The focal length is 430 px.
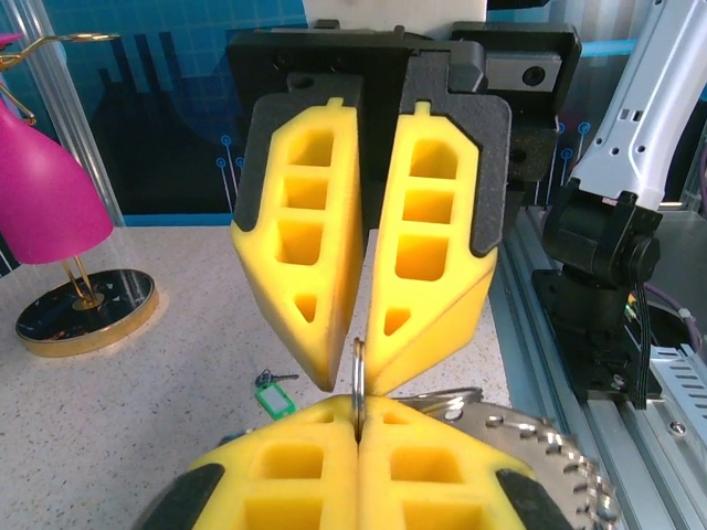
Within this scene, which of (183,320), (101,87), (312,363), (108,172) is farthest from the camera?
(108,172)

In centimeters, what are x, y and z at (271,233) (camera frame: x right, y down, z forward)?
(-1.8, -0.7, 9.6)

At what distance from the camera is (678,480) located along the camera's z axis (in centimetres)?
30.2

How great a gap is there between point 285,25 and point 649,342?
0.61 metres

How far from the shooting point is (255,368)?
1.426 feet

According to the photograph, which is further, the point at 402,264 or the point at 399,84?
the point at 399,84

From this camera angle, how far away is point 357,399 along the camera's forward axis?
8.2cm

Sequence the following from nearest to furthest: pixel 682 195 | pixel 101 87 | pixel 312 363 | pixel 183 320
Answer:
pixel 312 363
pixel 183 320
pixel 682 195
pixel 101 87

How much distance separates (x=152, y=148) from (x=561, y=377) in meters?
0.73

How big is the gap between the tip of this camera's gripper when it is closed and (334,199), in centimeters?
4.9

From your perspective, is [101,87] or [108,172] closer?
[101,87]

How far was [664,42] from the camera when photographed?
319 mm

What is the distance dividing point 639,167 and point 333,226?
0.34 meters

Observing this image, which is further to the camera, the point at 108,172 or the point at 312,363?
the point at 108,172

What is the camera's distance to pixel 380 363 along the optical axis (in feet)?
0.28

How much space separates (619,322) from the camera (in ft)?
1.36

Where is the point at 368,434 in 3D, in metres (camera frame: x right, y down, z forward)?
(0.003, 0.029, 0.073)

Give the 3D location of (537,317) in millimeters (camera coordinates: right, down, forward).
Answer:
(201, 58, 469)

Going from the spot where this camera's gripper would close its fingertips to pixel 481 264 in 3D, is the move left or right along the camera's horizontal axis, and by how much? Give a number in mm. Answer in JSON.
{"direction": "right", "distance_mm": 25}

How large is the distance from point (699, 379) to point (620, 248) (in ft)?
0.48

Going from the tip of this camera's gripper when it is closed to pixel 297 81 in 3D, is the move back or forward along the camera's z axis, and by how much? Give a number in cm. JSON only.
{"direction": "forward", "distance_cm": 2.4}

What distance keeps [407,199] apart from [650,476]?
33.8 cm

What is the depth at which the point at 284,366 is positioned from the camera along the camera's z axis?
43.5cm

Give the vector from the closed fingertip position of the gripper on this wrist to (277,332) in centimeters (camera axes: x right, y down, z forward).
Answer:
(-1.8, -1.9, 0.4)

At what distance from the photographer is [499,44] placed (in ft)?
0.39

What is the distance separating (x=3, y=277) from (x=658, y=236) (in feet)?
3.14

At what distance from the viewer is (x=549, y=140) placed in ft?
0.42
